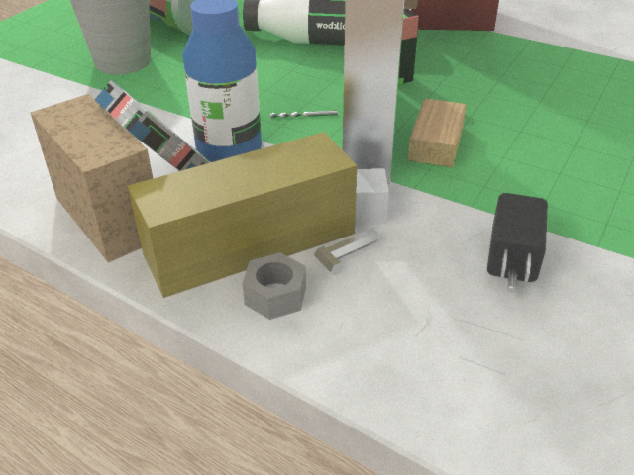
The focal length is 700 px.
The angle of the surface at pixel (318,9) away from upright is 38 degrees.
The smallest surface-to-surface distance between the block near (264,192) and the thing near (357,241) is 0.7 cm.
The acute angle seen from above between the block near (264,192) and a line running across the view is 27 degrees.
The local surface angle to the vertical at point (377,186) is 90 degrees.
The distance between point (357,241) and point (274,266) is 5.6 cm.
